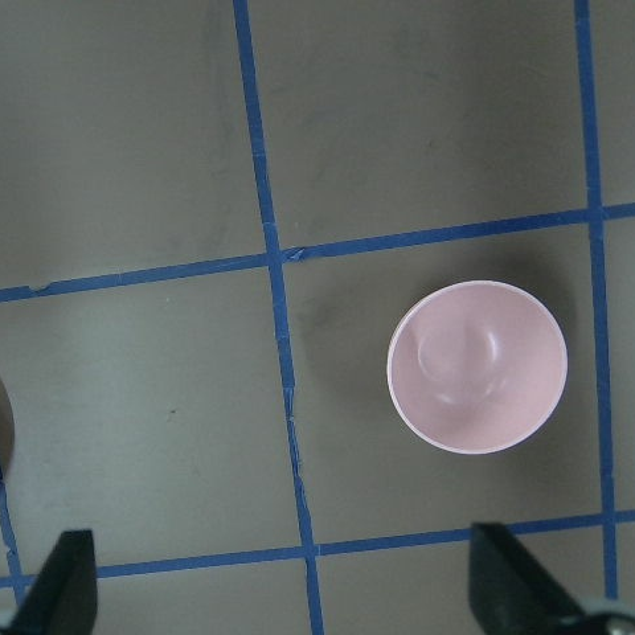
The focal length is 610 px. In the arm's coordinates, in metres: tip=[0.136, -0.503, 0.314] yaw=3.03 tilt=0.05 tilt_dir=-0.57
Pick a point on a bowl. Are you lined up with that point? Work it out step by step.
Bowl: at (478, 356)
Where the gripper would land: (269, 361)
Offset right in the image ≈ 0.155 m
Offset up in the image ≈ 0.002 m
Image right, in the arm's axes = (cos(yaw), sin(yaw)) = (cos(3.03), sin(3.03)) = (-0.994, 0.111)
Image up, in the arm's axes = (-sin(yaw), cos(yaw)) = (-0.111, -0.994)
Move = offset right * image right + offset up * image up = 0.155 * (-0.994, 0.111) + 0.002 * (-0.111, -0.994) = (-0.154, 0.015) m
New position = tip + move = (0.136, -0.503) + (-0.154, 0.015) = (-0.018, -0.488) m
Length of the move = sqrt((-0.154)^2 + 0.015^2) = 0.155 m
Lined up (within 0.02 m)? 0.155 >= 0.02, so no
